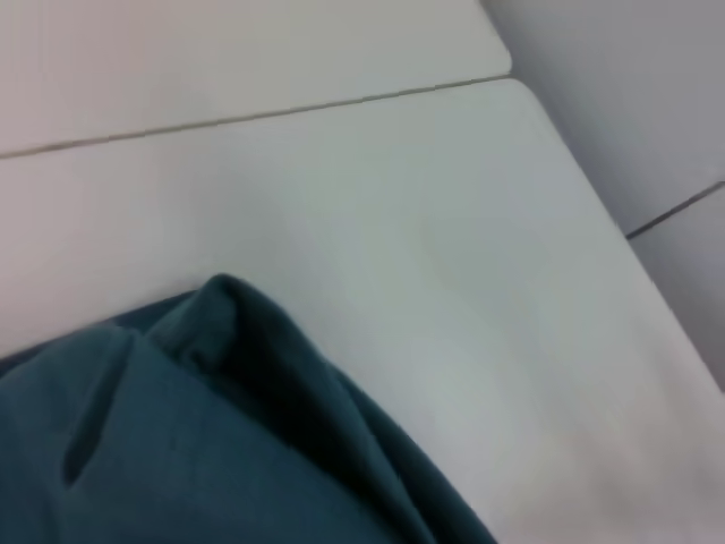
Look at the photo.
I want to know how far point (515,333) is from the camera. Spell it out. Five hundred twenty-four millimetres.
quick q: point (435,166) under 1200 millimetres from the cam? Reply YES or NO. YES.
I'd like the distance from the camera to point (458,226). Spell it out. Five hundred forty-one millimetres.
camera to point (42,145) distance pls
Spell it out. Three hundred eighty-two millimetres.
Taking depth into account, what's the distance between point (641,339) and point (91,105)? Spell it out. Four hundred seventy-eight millimetres.
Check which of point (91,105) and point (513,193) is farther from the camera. Point (513,193).
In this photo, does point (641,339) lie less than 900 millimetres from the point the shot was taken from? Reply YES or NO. YES.
